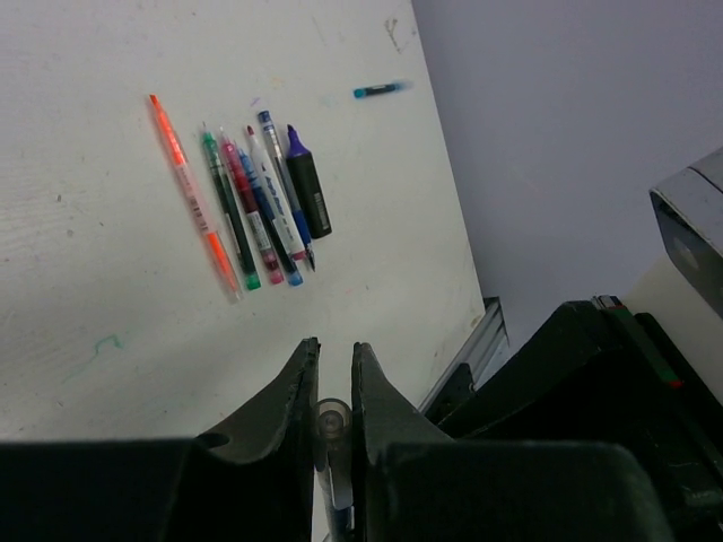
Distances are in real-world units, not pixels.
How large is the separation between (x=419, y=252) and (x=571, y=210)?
0.894 feet

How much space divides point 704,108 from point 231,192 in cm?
59.3

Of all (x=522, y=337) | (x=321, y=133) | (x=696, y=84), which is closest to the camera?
(x=321, y=133)

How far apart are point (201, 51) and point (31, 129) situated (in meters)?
0.138

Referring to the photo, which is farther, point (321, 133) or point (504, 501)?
point (321, 133)

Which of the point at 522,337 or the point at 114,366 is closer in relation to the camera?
the point at 114,366

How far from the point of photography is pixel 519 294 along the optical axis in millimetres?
753

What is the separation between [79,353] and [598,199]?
0.661m

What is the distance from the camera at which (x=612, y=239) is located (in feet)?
2.145

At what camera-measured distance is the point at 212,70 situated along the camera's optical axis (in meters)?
0.323

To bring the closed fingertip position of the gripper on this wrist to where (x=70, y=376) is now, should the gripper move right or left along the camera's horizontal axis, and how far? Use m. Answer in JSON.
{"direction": "left", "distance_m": 0.146}

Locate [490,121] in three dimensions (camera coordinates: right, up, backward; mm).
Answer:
(189, 237, -678)

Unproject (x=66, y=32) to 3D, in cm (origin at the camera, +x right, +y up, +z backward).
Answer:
(-16.8, 13.4, -24.2)

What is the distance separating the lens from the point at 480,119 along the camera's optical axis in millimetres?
684

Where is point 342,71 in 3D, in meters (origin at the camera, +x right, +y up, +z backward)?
(-0.027, 0.215, -0.465)

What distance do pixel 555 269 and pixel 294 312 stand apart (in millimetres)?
503

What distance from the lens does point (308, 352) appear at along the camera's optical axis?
128 mm

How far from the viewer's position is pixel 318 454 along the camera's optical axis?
110 mm

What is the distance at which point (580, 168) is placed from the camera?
643 mm

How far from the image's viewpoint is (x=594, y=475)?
0.033m

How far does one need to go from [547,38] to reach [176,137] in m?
0.548

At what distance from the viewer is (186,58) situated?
1.002 ft

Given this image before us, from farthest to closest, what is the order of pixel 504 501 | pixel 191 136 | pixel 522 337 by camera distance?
pixel 522 337 → pixel 191 136 → pixel 504 501

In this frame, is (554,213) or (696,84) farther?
(554,213)

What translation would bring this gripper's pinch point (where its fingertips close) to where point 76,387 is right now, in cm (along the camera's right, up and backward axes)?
(-14.4, -3.5, -7.8)

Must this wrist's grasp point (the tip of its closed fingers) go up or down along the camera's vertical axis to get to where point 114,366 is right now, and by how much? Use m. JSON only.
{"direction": "down", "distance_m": 0.027}

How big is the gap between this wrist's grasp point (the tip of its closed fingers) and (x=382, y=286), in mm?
336
